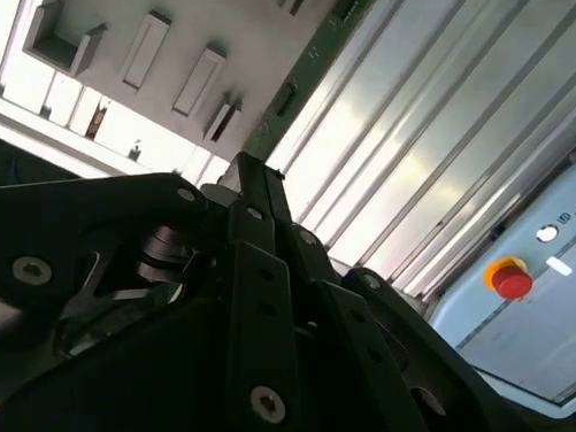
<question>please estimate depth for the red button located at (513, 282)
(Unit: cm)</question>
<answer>38.8</answer>
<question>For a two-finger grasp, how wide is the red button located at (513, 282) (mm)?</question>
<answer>30</answer>
